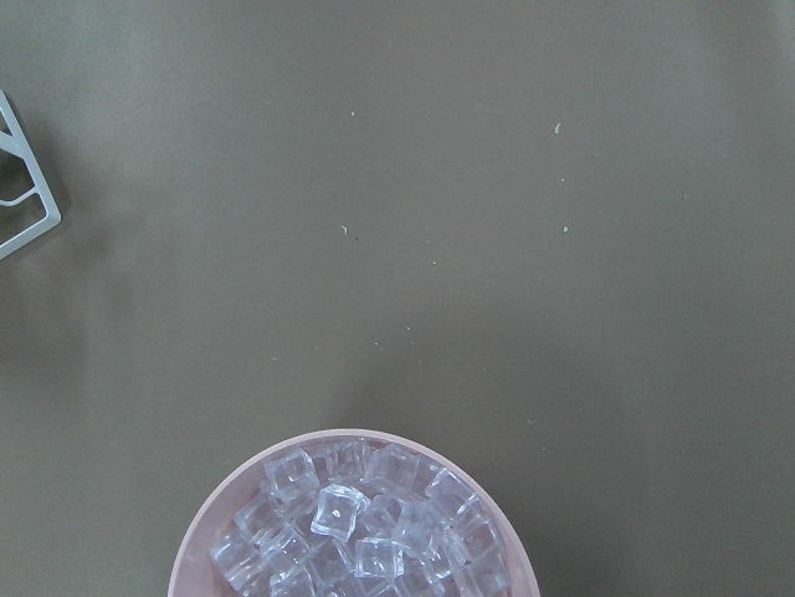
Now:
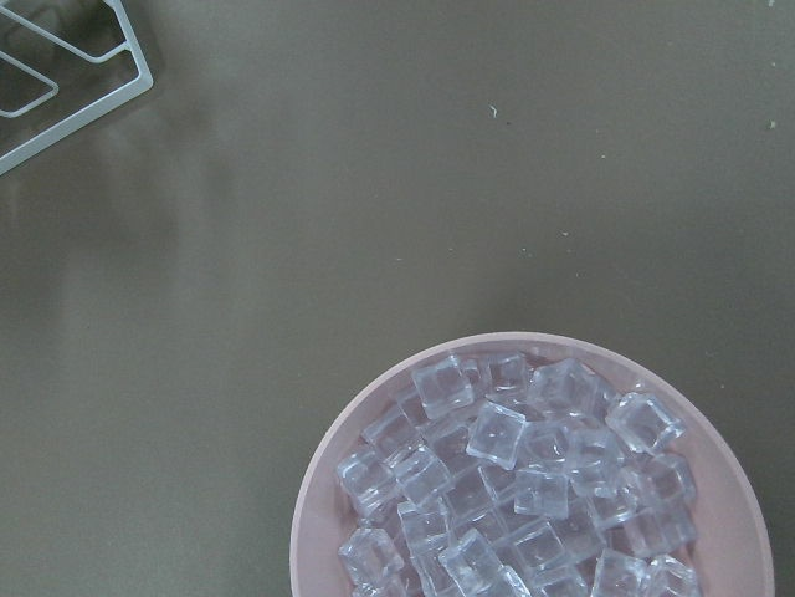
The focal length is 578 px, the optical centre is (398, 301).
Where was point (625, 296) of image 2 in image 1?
[461, 378]
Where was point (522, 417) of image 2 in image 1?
[358, 496]
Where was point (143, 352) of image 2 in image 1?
[59, 454]
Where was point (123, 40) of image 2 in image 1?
[32, 185]
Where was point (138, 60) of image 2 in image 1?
[46, 201]
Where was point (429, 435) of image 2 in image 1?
[288, 515]
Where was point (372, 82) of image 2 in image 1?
[244, 210]
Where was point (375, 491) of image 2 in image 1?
[246, 567]
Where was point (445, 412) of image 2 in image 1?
[297, 495]
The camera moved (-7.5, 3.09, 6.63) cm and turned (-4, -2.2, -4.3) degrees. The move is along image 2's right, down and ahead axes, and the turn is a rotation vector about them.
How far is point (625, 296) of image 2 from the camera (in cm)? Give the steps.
Match in image 1: (461, 378)
Lens distortion: small
With the camera's turn undone = (461, 378) rotated by (4, 2.2, 4.3) degrees = (479, 343)
Shift in x = 479 - 625 = -146 px
Pixels from centre = 479 - 398 = 81 px
Depth = (focal length · move right - pixels from centre · move ahead) / shift = (578 · (-7.5) - 81 · 6.63) / (-146) = (-4335 - 537.03) / (-146) = -4872.03 / (-146) = 33.4 cm
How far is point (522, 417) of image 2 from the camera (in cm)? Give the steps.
Match in image 1: (358, 496)
Lens distortion: small
With the camera's turn undone = (358, 496) rotated by (4, 2.2, 4.3) degrees = (368, 449)
Shift in x = 368 - 522 = -154 px
Pixels from centre = 368 - 398 = -30 px
Depth = (focal length · move right - pixels from centre · move ahead) / shift = (578 · (-7.5) - (-30) · 6.63) / (-154) = (-4335 - (-198.9)) / (-154) = -4136.1 / (-154) = 26.9 cm
